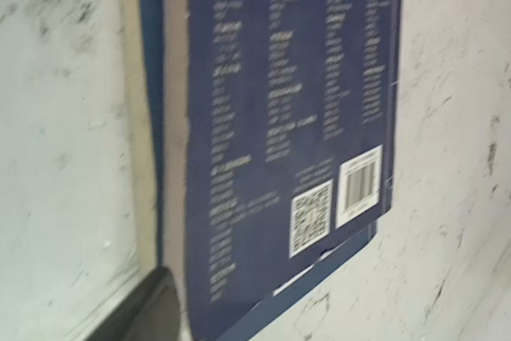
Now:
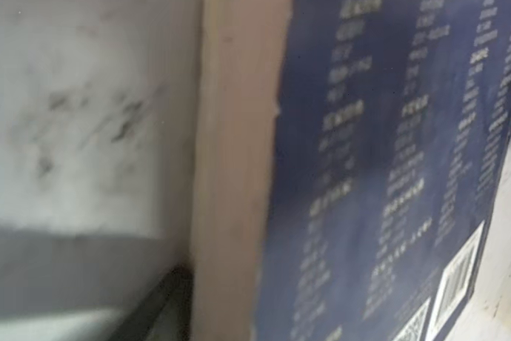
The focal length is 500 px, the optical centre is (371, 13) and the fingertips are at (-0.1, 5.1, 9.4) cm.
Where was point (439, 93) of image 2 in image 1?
[301, 34]
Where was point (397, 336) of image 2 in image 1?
[303, 194]
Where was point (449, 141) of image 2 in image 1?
[319, 68]
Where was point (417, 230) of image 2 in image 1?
[303, 118]
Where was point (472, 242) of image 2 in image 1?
[371, 157]
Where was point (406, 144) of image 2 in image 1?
[279, 58]
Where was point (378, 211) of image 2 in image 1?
[265, 92]
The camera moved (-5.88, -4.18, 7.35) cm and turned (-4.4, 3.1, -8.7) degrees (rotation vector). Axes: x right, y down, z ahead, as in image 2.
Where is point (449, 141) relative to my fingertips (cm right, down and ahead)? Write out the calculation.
Same point in image 1: (319, 68)
Lens distortion: small
Without the rotation = (319, 68) rotated by (4.4, -3.1, 8.7) degrees = (287, 19)
Parallax in x = 287 - 449 = -162 px
Pixels from centre = 287 - 371 = -84 px
Depth = (focal length * move right - pixels from centre * move ahead) / parallax = (500 * (-5.88) - (-84) * 7.35) / (-162) = (-2940 - (-617.4)) / (-162) = -2322.6 / (-162) = 14.3 cm
Right of the camera ≈ 2.2 cm
Down from the camera ≈ 3.4 cm
Offset = (right, down, depth) - fingertips = (2.2, 3.4, 14.3) - (-0.1, 5.1, 9.4) = (2.3, -1.7, 4.9) cm
Is that point where the fingertips would close? no
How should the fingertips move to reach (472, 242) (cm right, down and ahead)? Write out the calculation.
Same point in image 1: (371, 157)
Lens distortion: small
Without the rotation = (371, 157) rotated by (4.4, -3.1, 8.7) degrees = (326, 113)
Parallax in x = 326 - 472 = -146 px
Pixels from centre = 326 - 371 = -45 px
Depth = (focal length * move right - pixels from centre * move ahead) / parallax = (500 * (-5.88) - (-45) * 7.35) / (-146) = (-2940 - (-330.75)) / (-146) = -2609.25 / (-146) = 17.9 cm
Right of the camera ≈ 3.6 cm
Down from the camera ≈ 7.6 cm
Offset = (right, down, depth) - fingertips = (3.6, 7.6, 17.9) - (-0.1, 5.1, 9.4) = (3.7, 2.5, 8.5) cm
Is that point where the fingertips would close? no
